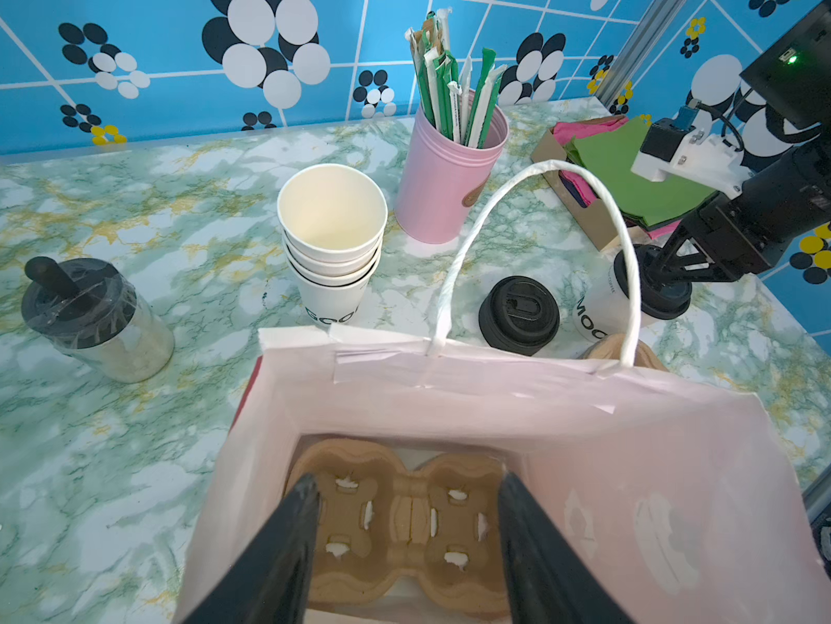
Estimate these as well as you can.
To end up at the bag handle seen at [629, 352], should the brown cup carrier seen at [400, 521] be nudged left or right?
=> right
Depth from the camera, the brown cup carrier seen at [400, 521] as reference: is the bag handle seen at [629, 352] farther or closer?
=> closer
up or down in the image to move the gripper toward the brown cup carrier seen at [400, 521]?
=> down
